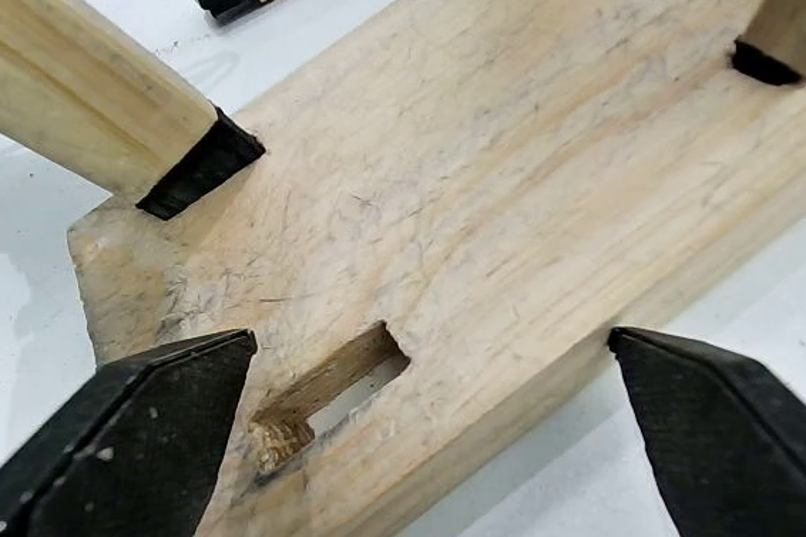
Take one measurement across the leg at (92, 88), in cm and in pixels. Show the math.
Actual size ≈ 4.4 cm
Opposite edges: (42, 154), (130, 40)
Apparent size = √((130 − 42)² + (154 − 40)²) = 144 px
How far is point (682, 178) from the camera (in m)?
0.099
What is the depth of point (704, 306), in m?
0.109
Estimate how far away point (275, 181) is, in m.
0.135
